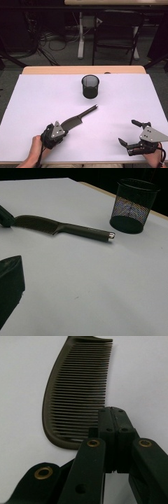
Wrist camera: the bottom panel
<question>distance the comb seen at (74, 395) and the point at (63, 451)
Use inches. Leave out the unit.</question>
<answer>1.7</answer>
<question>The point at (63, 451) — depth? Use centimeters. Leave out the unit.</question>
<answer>10.5</answer>
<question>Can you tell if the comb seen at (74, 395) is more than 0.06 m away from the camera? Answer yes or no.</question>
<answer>Yes.</answer>
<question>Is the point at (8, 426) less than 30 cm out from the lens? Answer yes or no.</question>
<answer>Yes.</answer>
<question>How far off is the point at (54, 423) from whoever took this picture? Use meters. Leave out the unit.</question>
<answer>0.113</answer>
